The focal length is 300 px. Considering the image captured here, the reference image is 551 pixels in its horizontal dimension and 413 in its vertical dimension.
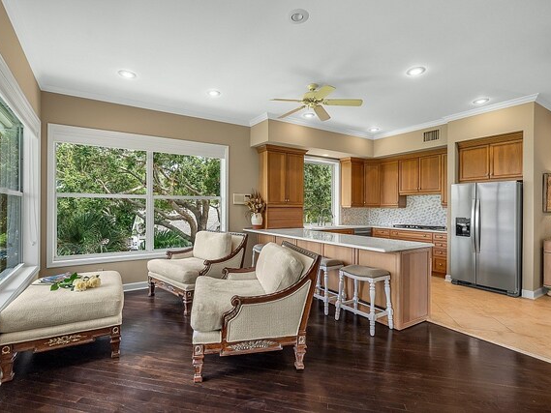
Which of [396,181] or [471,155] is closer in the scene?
[471,155]

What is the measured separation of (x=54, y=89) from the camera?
3.79 metres

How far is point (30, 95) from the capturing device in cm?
314

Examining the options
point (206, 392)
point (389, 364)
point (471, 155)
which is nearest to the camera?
point (206, 392)

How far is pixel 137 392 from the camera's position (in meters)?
2.02

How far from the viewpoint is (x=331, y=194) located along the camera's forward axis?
7022 mm

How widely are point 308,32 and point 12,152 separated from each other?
3.20 metres

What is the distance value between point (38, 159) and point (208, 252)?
2383 millimetres

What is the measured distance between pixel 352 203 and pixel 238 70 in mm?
4214

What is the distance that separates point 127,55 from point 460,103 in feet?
14.6

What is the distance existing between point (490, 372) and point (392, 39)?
2.88m

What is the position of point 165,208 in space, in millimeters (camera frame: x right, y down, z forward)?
(-1789, 31, 4785)

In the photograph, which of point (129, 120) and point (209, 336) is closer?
point (209, 336)

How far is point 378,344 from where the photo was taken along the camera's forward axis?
279 centimetres

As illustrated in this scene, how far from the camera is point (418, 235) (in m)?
5.77

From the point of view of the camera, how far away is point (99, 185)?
429cm

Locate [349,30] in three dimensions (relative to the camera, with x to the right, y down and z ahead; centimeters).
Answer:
(63, -152, 261)

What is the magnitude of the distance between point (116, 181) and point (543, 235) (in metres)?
6.30

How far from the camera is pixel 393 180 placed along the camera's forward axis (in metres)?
6.60

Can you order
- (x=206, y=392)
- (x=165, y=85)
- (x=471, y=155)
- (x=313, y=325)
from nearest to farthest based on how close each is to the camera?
(x=206, y=392), (x=313, y=325), (x=165, y=85), (x=471, y=155)

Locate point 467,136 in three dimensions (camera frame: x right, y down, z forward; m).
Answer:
(3.05, -1.11, 4.89)

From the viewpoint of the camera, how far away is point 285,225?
5.56 meters
